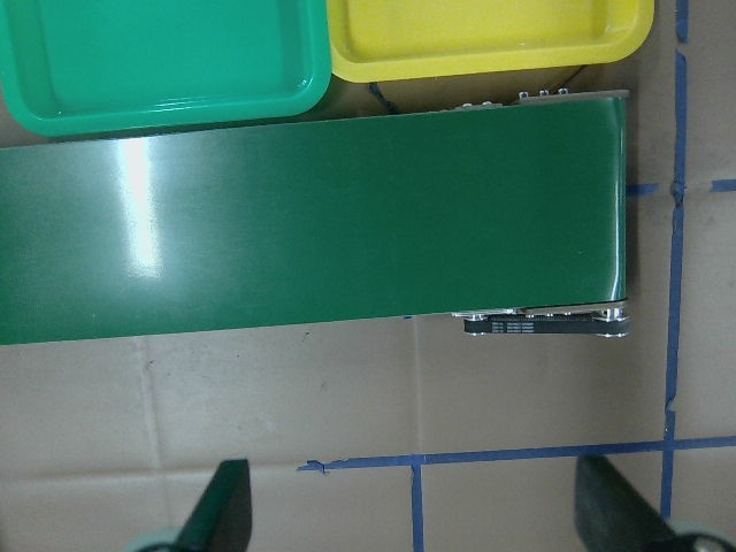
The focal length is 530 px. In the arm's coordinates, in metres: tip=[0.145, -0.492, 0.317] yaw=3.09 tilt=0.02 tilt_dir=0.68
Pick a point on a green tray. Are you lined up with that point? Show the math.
Green tray: pixel (90, 66)
Spot straight below the gripper: (393, 316)
Offset right in the image ≈ -0.251 m
Offset up in the image ≈ 0.205 m
Image right, in the arm's axes = (cos(yaw), sin(yaw)) = (cos(3.09), sin(3.09)) = (-0.999, 0.052)
Image up, in the arm's axes = (-sin(yaw), cos(yaw)) = (-0.052, -0.999)
Move = offset right * image right + offset up * image up = -0.251 * (-0.999, 0.052) + 0.205 * (-0.052, -0.999) = (0.240, -0.218) m
New position = tip + move = (0.145, -0.492) + (0.240, -0.218) = (0.385, -0.710) m
Distance to move = sqrt(0.240^2 + (-0.218)^2) = 0.324 m
Lined up (within 0.02 m)? 0.324 >= 0.02, so no
